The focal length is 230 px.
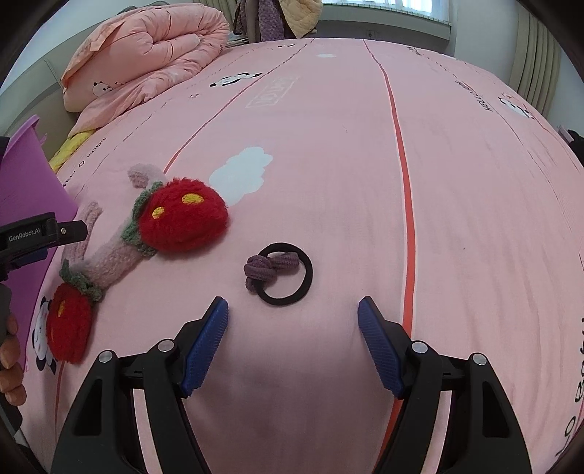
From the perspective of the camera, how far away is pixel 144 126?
34.3 cm

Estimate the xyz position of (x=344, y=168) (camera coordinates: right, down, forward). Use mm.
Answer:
(42, -66, 175)

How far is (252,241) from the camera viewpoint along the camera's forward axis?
14.6 cm

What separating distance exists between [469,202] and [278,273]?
16.4 centimetres

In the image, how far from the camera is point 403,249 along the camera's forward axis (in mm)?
129

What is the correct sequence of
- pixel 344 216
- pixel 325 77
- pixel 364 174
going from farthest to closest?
pixel 325 77, pixel 364 174, pixel 344 216

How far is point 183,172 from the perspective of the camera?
205 mm

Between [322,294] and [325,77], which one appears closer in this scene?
[322,294]

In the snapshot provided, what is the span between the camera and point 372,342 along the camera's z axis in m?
0.090

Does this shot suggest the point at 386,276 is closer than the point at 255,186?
Yes

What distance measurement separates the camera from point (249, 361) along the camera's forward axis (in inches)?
4.17

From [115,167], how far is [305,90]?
33.2 cm

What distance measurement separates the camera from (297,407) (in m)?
0.091

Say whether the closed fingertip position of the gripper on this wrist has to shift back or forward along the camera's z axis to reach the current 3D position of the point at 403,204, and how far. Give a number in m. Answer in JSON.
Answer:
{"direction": "forward", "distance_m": 0.019}

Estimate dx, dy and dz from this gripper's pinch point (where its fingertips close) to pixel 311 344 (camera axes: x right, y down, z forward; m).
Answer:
(0.008, 0.013, -0.022)

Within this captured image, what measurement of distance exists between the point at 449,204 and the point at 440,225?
2.8 centimetres

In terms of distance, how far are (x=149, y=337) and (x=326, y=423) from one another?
0.387 feet

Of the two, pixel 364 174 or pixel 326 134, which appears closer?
pixel 364 174

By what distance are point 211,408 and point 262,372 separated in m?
0.037

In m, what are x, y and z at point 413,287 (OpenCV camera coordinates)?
(0.069, 0.022, 0.115)

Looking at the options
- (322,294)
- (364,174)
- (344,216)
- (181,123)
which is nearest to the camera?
(322,294)

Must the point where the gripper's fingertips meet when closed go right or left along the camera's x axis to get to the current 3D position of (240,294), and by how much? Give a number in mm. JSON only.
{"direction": "left", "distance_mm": 32}

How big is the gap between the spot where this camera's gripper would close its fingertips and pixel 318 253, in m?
0.037

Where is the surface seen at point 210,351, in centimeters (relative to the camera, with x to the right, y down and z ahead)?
(-3.7, 4.5, 8.7)

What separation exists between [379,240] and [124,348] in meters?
0.189

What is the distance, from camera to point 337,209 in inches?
5.99

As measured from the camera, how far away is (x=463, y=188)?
149mm
